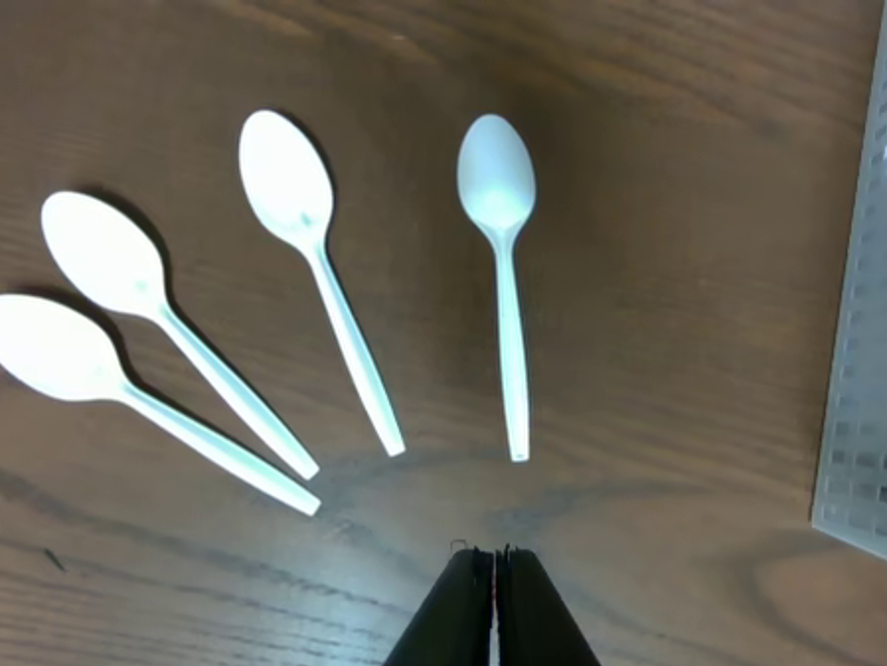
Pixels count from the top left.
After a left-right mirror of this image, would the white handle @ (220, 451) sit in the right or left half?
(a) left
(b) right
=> b
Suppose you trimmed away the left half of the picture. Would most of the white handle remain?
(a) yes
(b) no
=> b
